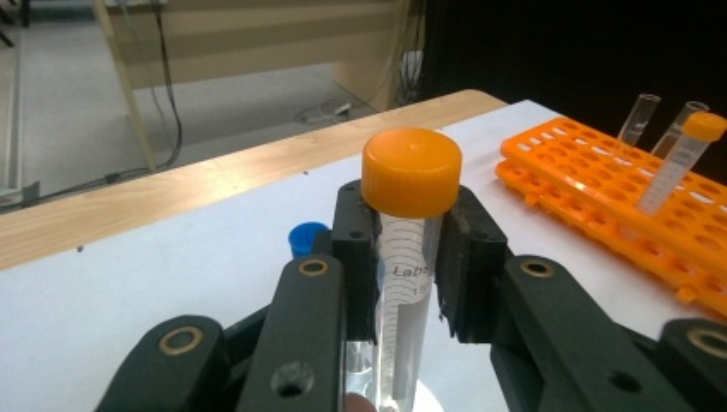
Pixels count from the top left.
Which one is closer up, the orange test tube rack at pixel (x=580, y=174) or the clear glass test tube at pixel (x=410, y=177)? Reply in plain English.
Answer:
The clear glass test tube, by the look of it.
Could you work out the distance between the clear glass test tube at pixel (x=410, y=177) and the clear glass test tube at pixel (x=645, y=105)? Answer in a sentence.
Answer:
It's about 32.0 cm.
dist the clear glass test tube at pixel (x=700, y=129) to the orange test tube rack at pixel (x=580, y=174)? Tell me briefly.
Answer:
Straight line: 9.6 cm.
